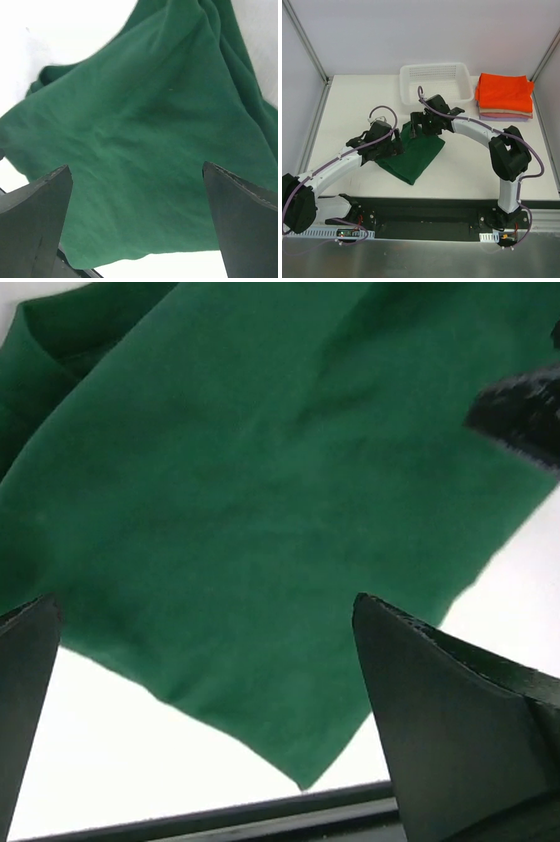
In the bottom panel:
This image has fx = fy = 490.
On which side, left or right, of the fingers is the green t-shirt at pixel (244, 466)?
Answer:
Right
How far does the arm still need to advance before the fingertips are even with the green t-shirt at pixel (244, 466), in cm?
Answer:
6.7 centimeters
